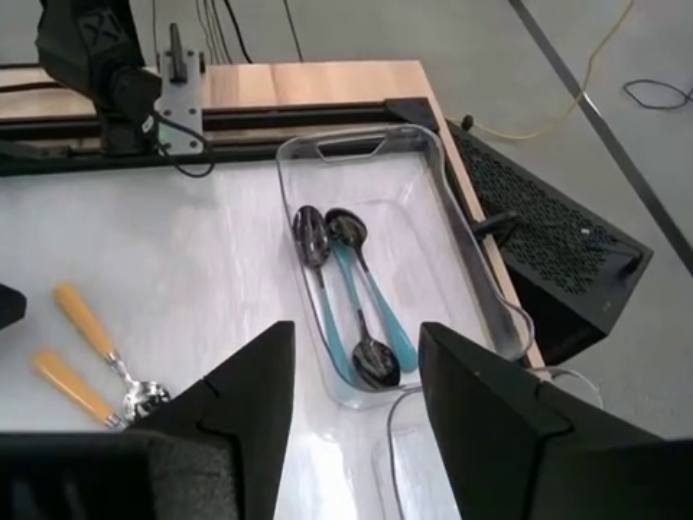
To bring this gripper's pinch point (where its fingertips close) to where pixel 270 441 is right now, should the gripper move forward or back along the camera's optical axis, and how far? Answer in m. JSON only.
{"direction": "back", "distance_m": 0.032}

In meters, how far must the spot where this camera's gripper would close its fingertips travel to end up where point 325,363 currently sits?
0.358

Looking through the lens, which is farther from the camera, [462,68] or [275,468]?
[462,68]

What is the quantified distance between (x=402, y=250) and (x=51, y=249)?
377 mm

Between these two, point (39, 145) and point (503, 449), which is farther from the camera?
point (39, 145)

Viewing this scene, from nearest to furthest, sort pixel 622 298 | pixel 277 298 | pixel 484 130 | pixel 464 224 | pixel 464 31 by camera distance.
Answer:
pixel 277 298 → pixel 464 224 → pixel 622 298 → pixel 484 130 → pixel 464 31

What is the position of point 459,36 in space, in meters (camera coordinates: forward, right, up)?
(2.187, 0.516, 1.024)

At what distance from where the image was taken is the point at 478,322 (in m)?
0.510

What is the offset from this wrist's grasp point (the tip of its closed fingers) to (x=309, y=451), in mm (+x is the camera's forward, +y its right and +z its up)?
(305, -36, -151)

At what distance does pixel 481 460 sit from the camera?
0.251 feet

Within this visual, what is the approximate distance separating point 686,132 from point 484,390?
2498 millimetres

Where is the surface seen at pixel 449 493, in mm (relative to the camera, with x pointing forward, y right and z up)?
(416, 90, -205)

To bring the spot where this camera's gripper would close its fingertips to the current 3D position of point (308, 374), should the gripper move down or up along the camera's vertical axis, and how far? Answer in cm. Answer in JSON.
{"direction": "down", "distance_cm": 9.1}

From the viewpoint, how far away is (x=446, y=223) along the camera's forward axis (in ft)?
1.855

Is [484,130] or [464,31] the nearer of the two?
[484,130]

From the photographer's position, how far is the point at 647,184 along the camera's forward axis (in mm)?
1870

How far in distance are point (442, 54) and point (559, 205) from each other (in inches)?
54.37

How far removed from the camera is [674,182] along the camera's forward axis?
1897mm

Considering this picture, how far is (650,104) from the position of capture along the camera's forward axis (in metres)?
2.131

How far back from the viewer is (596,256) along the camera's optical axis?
92.5cm

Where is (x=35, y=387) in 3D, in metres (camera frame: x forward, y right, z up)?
(0.397, -0.279, -0.114)

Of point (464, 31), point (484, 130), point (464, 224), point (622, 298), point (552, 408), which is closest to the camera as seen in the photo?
point (552, 408)

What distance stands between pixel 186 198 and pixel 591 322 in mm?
716

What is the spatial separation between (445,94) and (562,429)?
6.740ft

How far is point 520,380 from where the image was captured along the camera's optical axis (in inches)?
3.04

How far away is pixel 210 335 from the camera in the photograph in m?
0.450

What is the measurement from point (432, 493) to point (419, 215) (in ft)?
0.978
